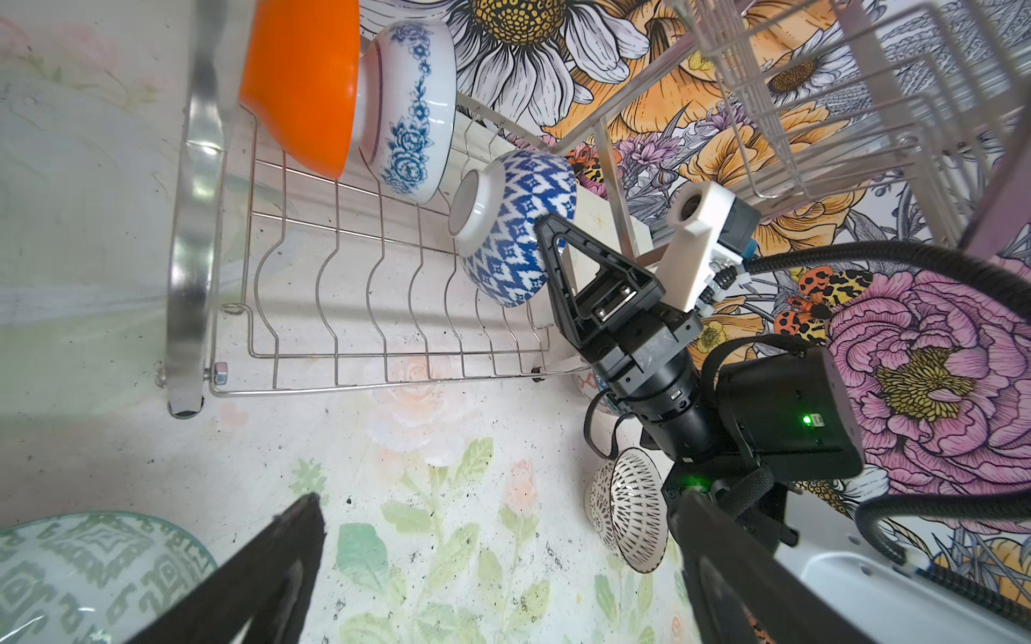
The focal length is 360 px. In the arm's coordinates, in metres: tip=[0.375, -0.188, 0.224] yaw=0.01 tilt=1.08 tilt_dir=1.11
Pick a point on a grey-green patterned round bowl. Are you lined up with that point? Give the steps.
Grey-green patterned round bowl: pixel (94, 571)
Where the gripper would land if lowered vertically: (291, 503)
Error right in the picture ≈ -0.081 m
Error up in the picture ≈ -0.025 m
Picture right, in the arm's axes = (cos(yaw), sin(yaw)) = (cos(0.01), sin(0.01)) = (1.000, 0.010)
Picture up, in the arm's axes = (-sin(yaw), cos(yaw)) = (-0.010, 1.000)
Move = error right × picture right + error up × picture up = -0.081 × (1.000, 0.010) + (-0.025) × (-0.010, 1.000) = (-0.081, -0.026) m
New position = tip + move = (0.375, -0.188) + (-0.081, -0.026) = (0.294, -0.214) m
Distance to move = √((-0.081)² + (-0.026)²) = 0.085 m
Lined up (within 0.02 m)? 0.085 ≥ 0.02, so no
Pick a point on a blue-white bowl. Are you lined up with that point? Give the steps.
Blue-white bowl: pixel (499, 206)
Where the gripper would land if lowered vertically: (291, 503)
Error right in the picture ≈ 0.055 m
Error up in the picture ≈ 0.165 m
Picture right, in the arm's axes = (cos(yaw), sin(yaw)) = (cos(0.01), sin(0.01)) = (1.000, 0.010)
Picture up, in the arm's axes = (-sin(yaw), cos(yaw)) = (-0.010, 1.000)
Move = error right × picture right + error up × picture up = 0.055 × (1.000, 0.010) + 0.165 × (-0.010, 1.000) = (0.053, 0.166) m
New position = tip + move = (0.375, -0.188) + (0.053, 0.166) = (0.428, -0.022) m
Distance to move = √(0.053² + 0.166²) = 0.174 m
Lined up (within 0.02 m)? 0.174 ≥ 0.02, so no
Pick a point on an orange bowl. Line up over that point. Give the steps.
Orange bowl: pixel (298, 90)
Where the gripper would land if lowered vertically: (291, 503)
Error right in the picture ≈ -0.066 m
Error up in the picture ≈ 0.196 m
Picture right, in the arm's axes = (cos(yaw), sin(yaw)) = (cos(0.01), sin(0.01)) = (1.000, 0.010)
Picture up, in the arm's axes = (-sin(yaw), cos(yaw)) = (-0.010, 1.000)
Move = error right × picture right + error up × picture up = -0.066 × (1.000, 0.010) + 0.196 × (-0.010, 1.000) = (-0.068, 0.195) m
New position = tip + move = (0.375, -0.188) + (-0.068, 0.195) = (0.307, 0.007) m
Distance to move = √((-0.068)² + 0.195²) = 0.207 m
Lined up before the move (within 0.02 m)? 0.207 ≥ 0.02, so no
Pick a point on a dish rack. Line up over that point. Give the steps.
Dish rack: pixel (381, 318)
Where the gripper would land if lowered vertically: (291, 503)
Error right in the picture ≈ 0.040 m
Error up in the picture ≈ 0.135 m
Picture right, in the arm's axes = (cos(yaw), sin(yaw)) = (cos(0.01), sin(0.01)) = (1.000, 0.010)
Picture up, in the arm's axes = (-sin(yaw), cos(yaw)) = (-0.010, 1.000)
Move = error right × picture right + error up × picture up = 0.040 × (1.000, 0.010) + 0.135 × (-0.010, 1.000) = (0.039, 0.135) m
New position = tip + move = (0.375, -0.188) + (0.039, 0.135) = (0.414, -0.053) m
Distance to move = √(0.039² + 0.135²) = 0.141 m
Lined up before the move (within 0.02 m)? 0.141 ≥ 0.02, so no
